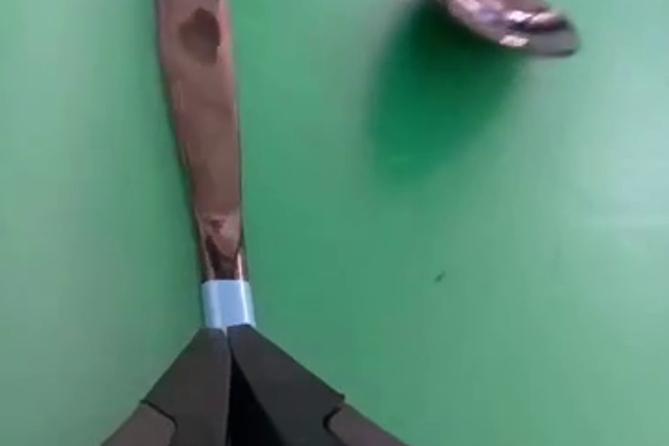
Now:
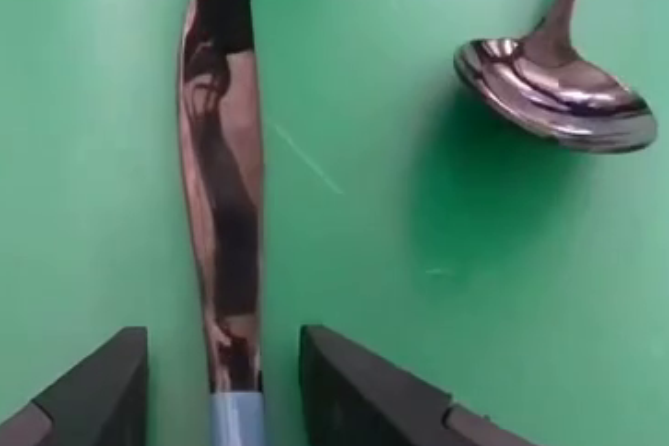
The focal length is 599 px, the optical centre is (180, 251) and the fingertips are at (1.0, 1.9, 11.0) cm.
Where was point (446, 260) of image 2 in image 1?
[402, 152]
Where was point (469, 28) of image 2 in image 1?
out of view
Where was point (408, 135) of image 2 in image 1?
[372, 41]
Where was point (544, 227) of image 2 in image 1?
[483, 124]
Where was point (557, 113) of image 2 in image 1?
[501, 27]
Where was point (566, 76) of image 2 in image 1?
out of view
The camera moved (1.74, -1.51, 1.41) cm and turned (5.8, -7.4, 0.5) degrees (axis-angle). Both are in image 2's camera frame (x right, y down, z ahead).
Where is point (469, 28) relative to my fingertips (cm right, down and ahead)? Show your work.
Same point in image 1: out of view, so can't triangulate
Depth by eye ≈ 14.0 cm
Right of the camera = (x - centre x) · depth / focal length = (469 - 180) · 14.0 / 599 = 6.8 cm
Down from the camera = (y - centre y) · depth / focal length = (28 - 251) · 14.0 / 599 = -5.2 cm
From the fingertips = (right, down, depth) - fingertips = (6.8, -5.2, 14.0) - (1.0, 1.9, 11.0) = (5.8, -7.1, 3.0) cm
Is that point where the fingertips would close? no
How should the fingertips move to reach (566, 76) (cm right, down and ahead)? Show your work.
Same point in image 1: out of view, so can't triangulate
Depth by eye ≈ 11.7 cm
Right of the camera ≈ 7.7 cm
Down from the camera ≈ -3.5 cm
From the fingertips = (right, down, depth) - fingertips = (7.7, -3.5, 11.7) - (1.0, 1.9, 11.0) = (6.7, -5.4, 0.7) cm
Is that point where the fingertips would close? no
